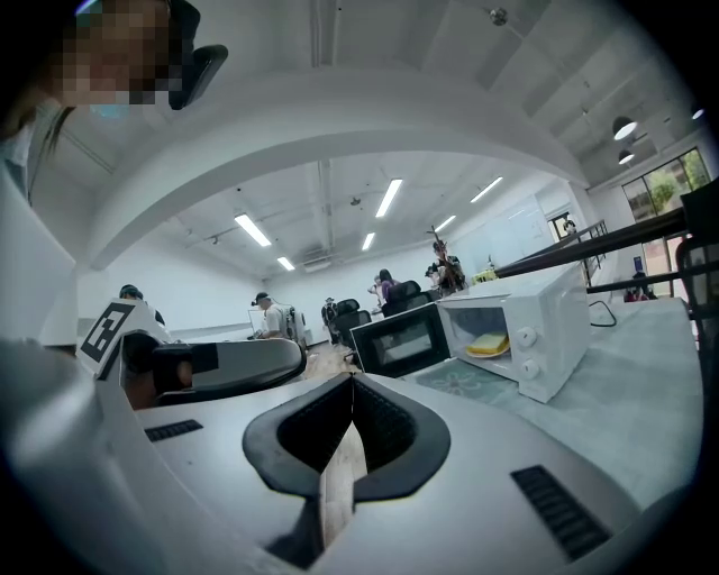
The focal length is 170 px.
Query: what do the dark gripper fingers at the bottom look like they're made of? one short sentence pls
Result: they look like they're made of black rubber or soft plastic.
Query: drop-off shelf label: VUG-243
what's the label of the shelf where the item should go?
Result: VUG-243
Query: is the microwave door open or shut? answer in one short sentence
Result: the microwave door is open.
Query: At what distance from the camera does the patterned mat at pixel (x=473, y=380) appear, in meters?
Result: 0.4
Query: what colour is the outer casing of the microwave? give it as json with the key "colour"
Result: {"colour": "white"}
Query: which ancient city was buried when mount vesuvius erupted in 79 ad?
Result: pompeii
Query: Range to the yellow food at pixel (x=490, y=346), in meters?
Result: 0.4
